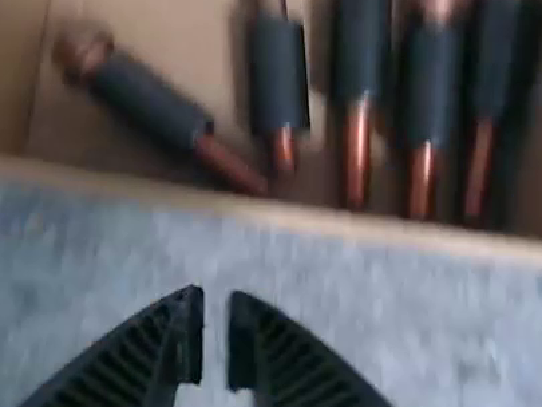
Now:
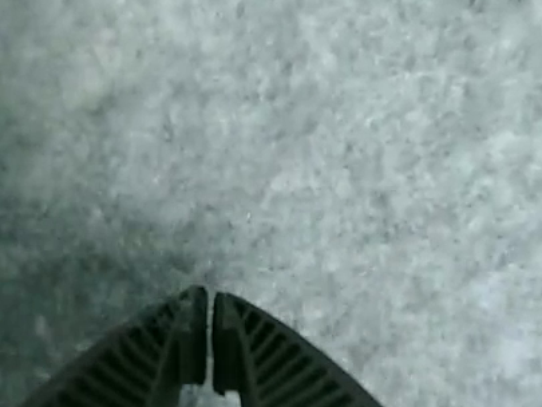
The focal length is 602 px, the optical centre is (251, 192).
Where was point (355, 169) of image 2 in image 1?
out of view
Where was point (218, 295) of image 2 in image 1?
on the gripper
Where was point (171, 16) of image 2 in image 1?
out of view
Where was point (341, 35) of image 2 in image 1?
out of view
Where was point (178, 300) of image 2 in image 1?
on the gripper
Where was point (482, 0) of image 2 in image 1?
out of view
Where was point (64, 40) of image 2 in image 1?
out of view
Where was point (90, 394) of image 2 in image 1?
on the gripper
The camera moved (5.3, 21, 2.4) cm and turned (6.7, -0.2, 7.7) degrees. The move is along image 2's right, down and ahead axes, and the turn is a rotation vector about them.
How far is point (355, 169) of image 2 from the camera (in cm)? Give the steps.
Same point in image 1: out of view, so can't triangulate
Depth ≈ 13.2 cm
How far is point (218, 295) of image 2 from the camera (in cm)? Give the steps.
Same point in image 1: it moves with the camera, so can't triangulate
Depth ≈ 12.2 cm
